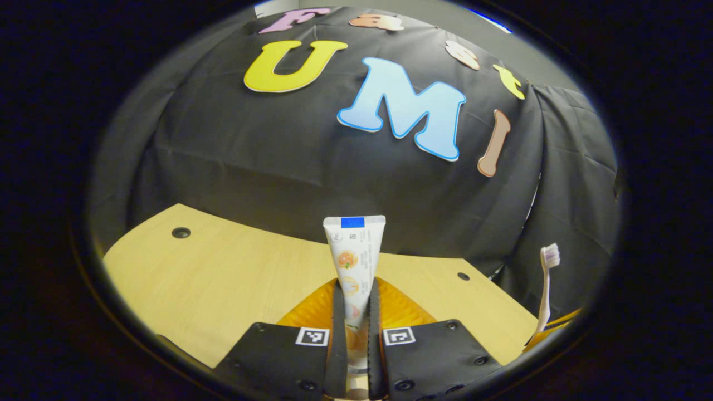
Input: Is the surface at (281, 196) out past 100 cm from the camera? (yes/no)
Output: No.
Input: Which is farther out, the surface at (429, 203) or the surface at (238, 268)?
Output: surface at (429, 203)
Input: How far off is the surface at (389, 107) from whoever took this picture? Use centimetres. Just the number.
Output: 45.3
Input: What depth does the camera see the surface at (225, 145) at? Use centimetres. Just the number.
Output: 40.7
